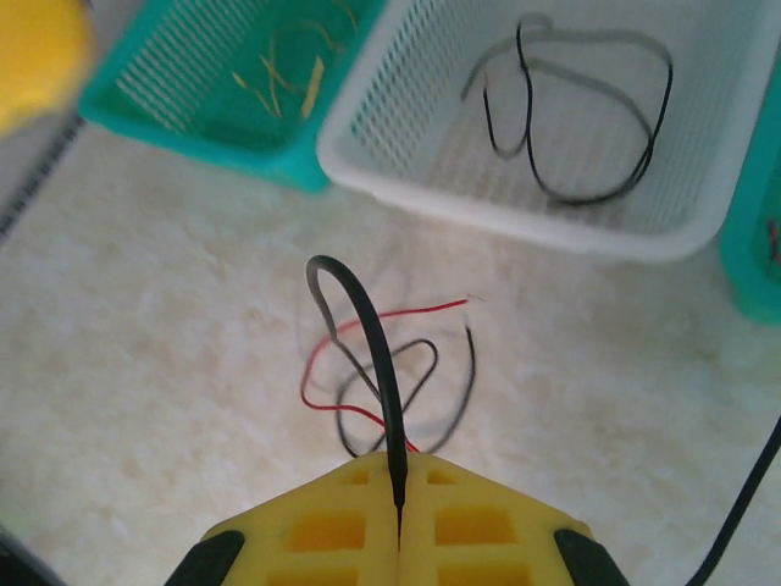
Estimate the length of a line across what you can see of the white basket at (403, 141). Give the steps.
Physical span ~ 27.0 cm
Edge pixels: (322, 130), (752, 130)
Span in pixels = 752 - 322 = 430 px
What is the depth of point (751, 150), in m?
0.266
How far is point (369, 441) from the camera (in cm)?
36.9
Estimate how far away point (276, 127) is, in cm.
50.7
